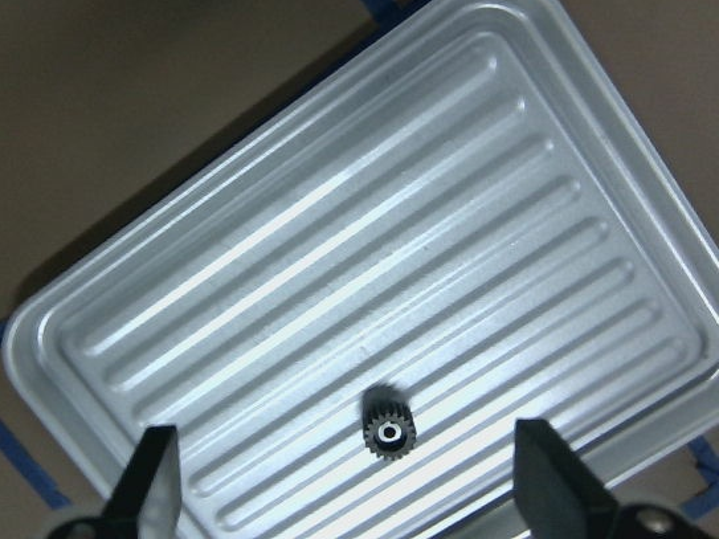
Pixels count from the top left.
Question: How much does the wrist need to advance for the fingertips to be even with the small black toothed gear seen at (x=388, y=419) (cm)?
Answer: Approximately 9.4 cm

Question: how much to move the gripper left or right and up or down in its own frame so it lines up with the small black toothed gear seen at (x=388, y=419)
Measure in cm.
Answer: 2.6 cm right, 3.6 cm down

